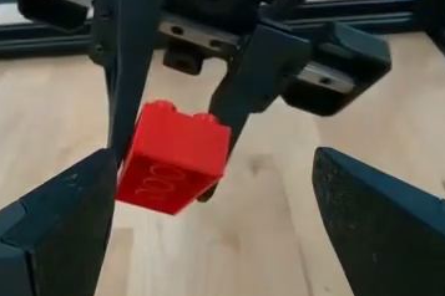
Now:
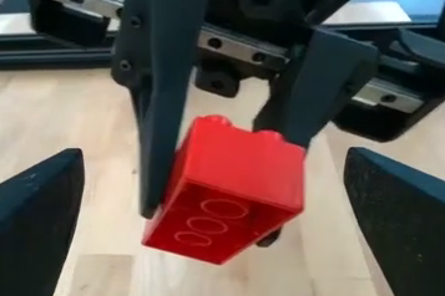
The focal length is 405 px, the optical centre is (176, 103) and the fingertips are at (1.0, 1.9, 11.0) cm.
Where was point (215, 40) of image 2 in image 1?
[177, 28]
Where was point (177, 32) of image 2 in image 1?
[139, 25]
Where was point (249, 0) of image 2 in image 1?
out of view
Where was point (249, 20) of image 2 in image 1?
[205, 13]
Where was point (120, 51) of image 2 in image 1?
[95, 37]
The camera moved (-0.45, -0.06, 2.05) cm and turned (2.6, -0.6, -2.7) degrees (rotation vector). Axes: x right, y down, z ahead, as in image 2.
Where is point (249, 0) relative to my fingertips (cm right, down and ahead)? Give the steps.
In image 1: out of view, so can't triangulate
Depth ≈ 16.0 cm
Right of the camera = (x − centre x) × depth ÷ focal length = (249 − 176) × 16.0 ÷ 405 = 2.9 cm
Down from the camera = (y − centre y) × depth ÷ focal length = (0 − 103) × 16.0 ÷ 405 = -4.1 cm
From the fingertips = (right, down, depth) − fingertips = (2.9, -4.1, 16.0) − (1.0, 1.9, 11.0) = (1.9, -6.0, 5.0) cm
Between the fingers? no
